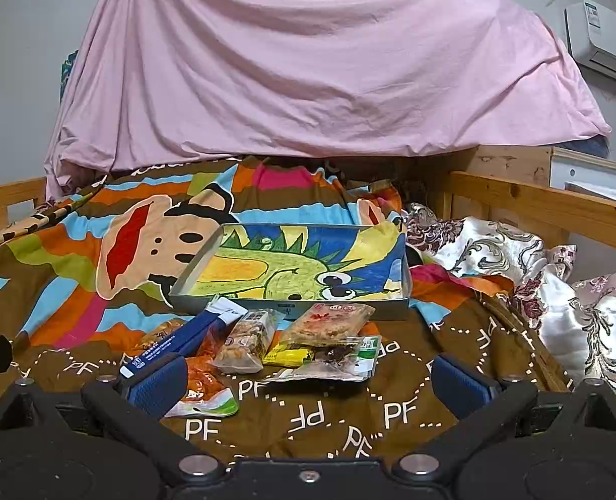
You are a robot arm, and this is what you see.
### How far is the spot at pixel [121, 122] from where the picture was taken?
Around 39.7 in

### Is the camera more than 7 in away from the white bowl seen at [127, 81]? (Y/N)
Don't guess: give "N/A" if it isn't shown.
N/A

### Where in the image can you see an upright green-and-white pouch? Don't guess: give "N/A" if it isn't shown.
N/A

